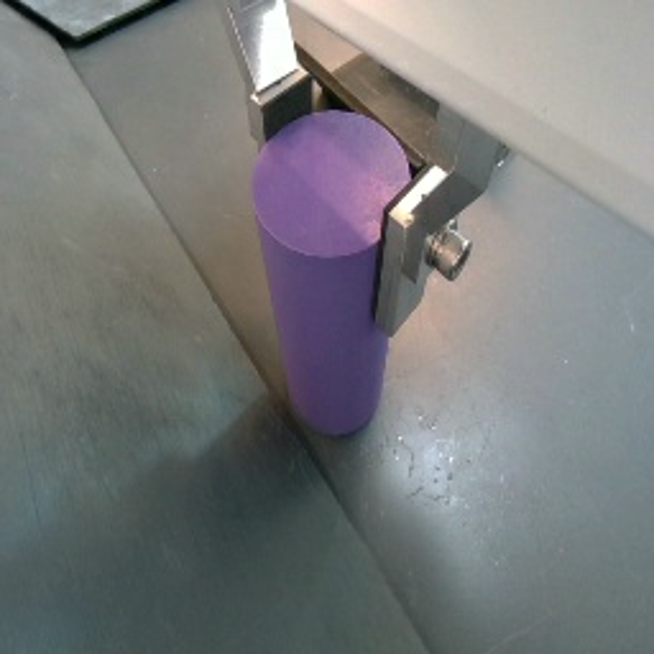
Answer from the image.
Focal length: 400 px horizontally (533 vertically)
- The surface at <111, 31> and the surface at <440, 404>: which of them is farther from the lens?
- The surface at <111, 31>.
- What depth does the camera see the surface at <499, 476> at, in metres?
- I'd estimate 0.184 m.
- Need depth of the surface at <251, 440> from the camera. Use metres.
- Somewhere near 0.163 m.
